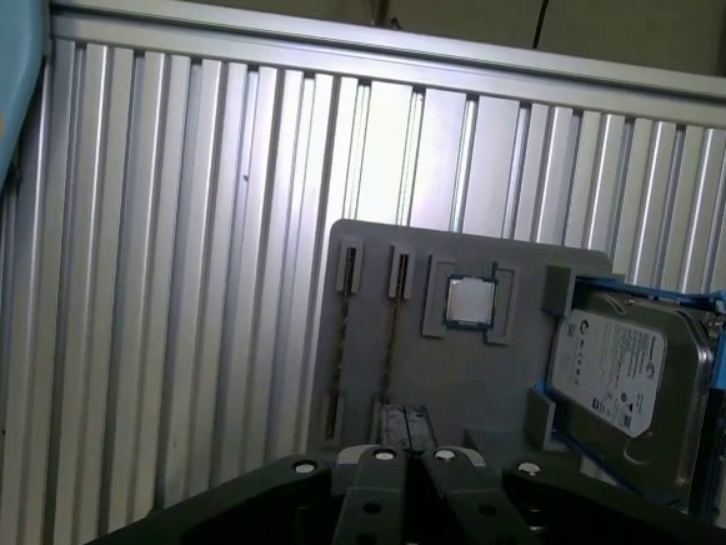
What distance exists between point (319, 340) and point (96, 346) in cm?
16.3

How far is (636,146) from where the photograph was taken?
0.364 m

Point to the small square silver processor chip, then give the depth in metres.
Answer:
[472,301], 0.348 metres

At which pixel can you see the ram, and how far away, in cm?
(391,339), 35.6 cm

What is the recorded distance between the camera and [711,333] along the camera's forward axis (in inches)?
8.63

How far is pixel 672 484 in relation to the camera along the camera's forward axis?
0.226 meters

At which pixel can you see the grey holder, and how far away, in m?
[466,368], 0.362 m

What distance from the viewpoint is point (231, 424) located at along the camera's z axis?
1.203ft

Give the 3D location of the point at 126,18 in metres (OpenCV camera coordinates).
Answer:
(-0.165, -0.178, 0.347)

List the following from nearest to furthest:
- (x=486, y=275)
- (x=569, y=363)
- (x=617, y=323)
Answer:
1. (x=617, y=323)
2. (x=569, y=363)
3. (x=486, y=275)

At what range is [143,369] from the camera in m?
0.363

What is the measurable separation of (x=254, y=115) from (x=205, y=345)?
6.70 inches

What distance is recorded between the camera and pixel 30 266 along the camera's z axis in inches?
13.95

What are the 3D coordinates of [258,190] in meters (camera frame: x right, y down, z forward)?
(-0.075, -0.059, 0.357)

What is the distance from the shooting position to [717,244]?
37.1 centimetres

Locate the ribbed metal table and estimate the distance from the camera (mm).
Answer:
[193,229], 357 mm

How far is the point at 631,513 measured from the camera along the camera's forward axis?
0.086 meters

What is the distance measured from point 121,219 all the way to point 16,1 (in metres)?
0.146

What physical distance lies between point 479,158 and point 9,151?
31.9cm

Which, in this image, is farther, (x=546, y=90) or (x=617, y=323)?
(x=546, y=90)

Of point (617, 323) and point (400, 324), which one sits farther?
point (400, 324)
